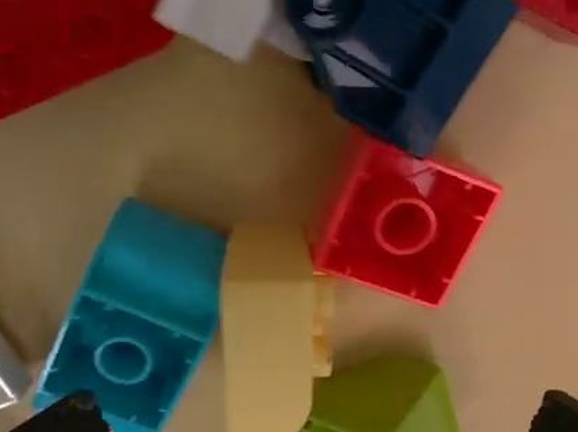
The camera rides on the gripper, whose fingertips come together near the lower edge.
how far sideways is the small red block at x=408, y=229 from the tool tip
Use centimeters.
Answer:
Right: 2.1 centimeters
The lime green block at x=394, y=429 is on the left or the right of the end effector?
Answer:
Right
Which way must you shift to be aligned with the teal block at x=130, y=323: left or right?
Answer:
Left
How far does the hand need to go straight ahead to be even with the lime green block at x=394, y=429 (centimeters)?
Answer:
3.0 centimeters
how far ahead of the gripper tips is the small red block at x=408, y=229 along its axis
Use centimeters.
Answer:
4.2 centimeters
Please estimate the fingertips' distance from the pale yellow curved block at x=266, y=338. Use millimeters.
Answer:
27 millimeters
